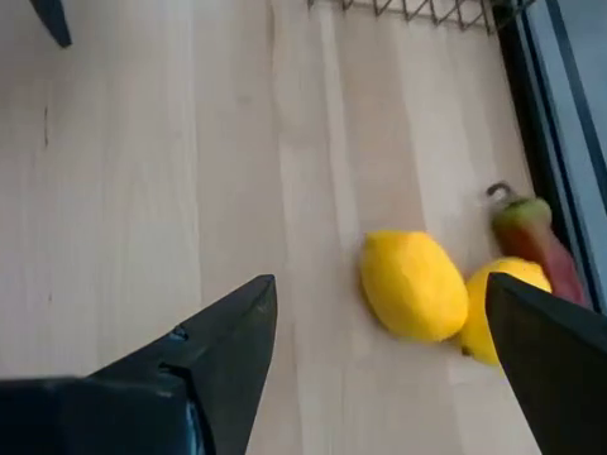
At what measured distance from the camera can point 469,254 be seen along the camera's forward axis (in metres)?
0.269

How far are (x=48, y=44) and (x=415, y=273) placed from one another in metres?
0.232

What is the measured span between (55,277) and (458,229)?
0.234 meters

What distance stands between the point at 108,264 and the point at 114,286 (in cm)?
1.1

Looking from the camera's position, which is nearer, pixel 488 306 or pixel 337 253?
pixel 488 306

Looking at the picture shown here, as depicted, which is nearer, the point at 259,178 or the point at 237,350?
the point at 237,350

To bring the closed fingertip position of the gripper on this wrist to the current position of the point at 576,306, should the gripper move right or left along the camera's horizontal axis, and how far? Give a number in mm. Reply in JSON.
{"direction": "right", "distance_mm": 36}

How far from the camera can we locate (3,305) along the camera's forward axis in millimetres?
197

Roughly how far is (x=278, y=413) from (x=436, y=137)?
0.207m

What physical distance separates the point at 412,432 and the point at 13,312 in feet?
0.693

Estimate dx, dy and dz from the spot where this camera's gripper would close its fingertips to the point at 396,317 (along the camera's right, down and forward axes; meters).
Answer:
(0.031, 0.031, 0.112)

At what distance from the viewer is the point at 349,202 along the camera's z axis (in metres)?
0.255

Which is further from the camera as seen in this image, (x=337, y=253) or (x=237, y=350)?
(x=337, y=253)

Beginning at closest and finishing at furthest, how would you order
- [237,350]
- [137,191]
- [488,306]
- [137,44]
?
[237,350] → [488,306] → [137,191] → [137,44]

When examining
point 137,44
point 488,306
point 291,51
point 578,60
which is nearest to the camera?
point 488,306

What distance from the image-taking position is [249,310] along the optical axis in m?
0.086

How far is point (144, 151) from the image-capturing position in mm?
231

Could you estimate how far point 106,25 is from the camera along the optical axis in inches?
9.60

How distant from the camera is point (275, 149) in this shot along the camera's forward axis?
0.251m

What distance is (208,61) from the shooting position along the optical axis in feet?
0.835

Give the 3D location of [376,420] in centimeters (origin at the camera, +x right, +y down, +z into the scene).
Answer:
(4.1, 10.7, 22.5)

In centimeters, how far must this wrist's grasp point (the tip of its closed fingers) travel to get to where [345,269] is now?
13.5

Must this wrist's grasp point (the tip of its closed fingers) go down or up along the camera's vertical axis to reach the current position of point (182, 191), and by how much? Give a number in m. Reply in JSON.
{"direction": "up", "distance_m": 0.038}

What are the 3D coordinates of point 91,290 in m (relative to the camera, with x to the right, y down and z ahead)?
(-0.102, 0.030, 0.207)

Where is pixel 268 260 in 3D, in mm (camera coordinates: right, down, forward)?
(-19, 19, 233)

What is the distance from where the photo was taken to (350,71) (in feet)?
0.919

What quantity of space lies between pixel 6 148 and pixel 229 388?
0.202 metres
